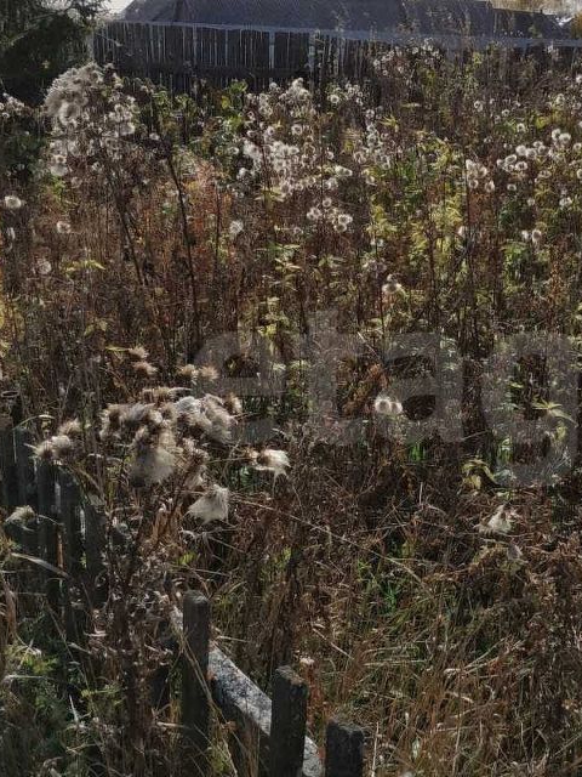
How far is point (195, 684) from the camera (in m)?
1.932
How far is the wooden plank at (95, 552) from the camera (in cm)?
221.5
